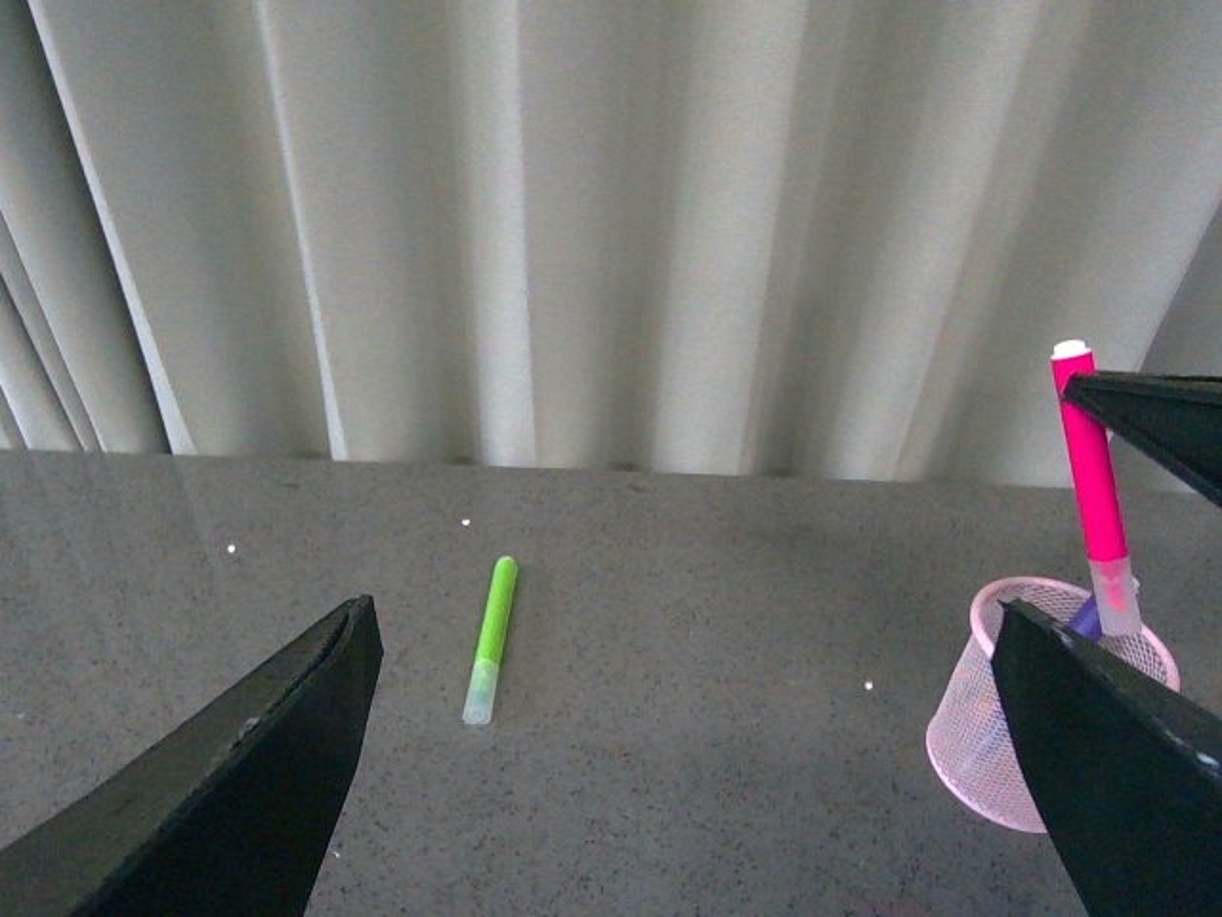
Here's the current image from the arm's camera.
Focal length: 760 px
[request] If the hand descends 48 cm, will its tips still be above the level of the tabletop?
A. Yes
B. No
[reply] B
